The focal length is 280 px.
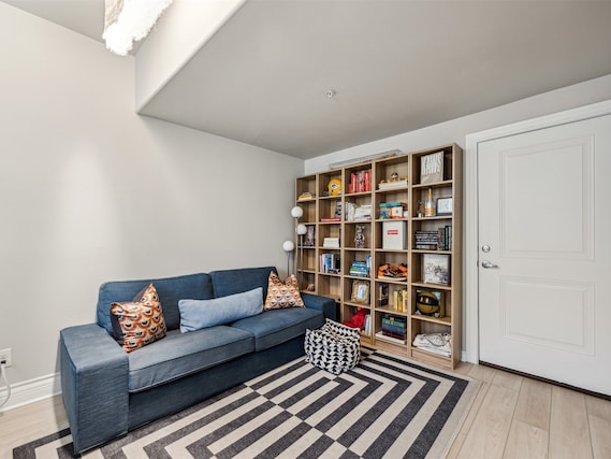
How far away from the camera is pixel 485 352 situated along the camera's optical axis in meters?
2.51

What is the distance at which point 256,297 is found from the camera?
8.97ft

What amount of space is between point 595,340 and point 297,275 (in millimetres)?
2871

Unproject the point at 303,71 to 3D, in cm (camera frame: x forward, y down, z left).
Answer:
(189, -106, 2)

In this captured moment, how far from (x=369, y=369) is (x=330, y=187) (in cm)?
209

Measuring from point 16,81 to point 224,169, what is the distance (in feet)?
5.45

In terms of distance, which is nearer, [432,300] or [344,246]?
[432,300]

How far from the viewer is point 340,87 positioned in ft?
6.91

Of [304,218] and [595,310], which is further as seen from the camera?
[304,218]

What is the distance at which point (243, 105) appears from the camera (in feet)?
7.84

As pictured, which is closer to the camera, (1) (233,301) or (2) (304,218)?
(1) (233,301)

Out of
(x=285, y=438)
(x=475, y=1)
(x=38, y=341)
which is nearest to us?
(x=475, y=1)

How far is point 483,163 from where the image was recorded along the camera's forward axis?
2533mm

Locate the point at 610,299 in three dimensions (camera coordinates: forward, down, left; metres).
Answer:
(1.99, 0.49, -2.15)

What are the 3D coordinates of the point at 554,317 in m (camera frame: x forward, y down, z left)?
(2.20, 0.69, -1.94)

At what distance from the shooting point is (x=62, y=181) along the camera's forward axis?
2.11 m

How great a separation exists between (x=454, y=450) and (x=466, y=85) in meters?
2.37

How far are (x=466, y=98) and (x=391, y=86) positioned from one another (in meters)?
0.71

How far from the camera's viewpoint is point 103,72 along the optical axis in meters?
2.29

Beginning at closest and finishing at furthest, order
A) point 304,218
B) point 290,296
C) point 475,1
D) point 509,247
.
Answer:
point 475,1 → point 509,247 → point 290,296 → point 304,218

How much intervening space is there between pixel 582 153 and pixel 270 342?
2.78 meters

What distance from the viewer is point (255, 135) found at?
3.10 m

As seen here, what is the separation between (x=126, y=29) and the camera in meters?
1.34
